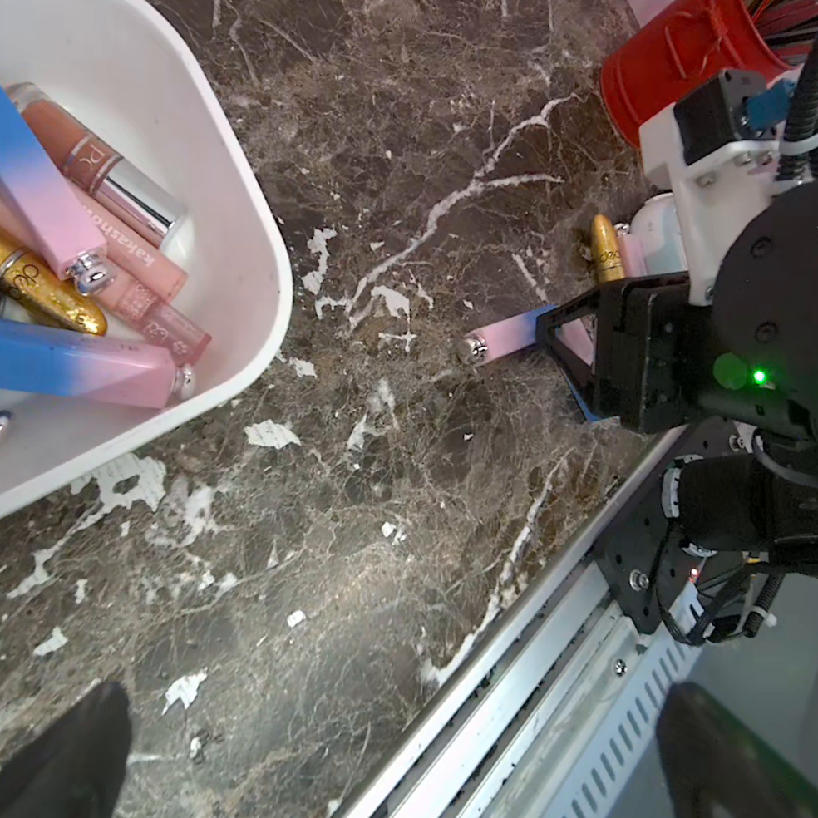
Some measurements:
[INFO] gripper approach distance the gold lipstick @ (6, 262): 153 mm.
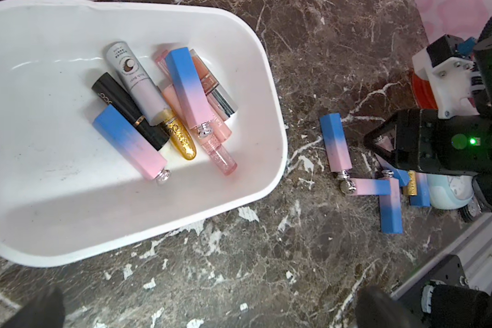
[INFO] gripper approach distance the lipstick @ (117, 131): 170 mm.
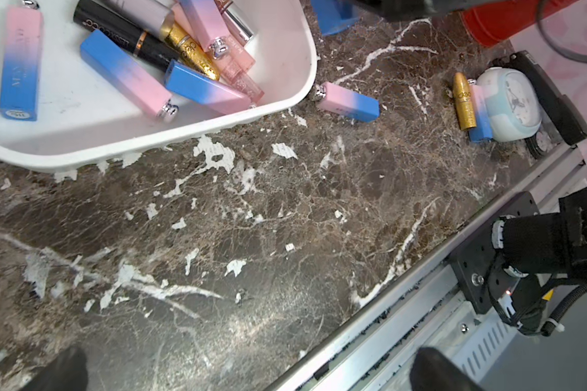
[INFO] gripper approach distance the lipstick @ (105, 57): 194 mm.
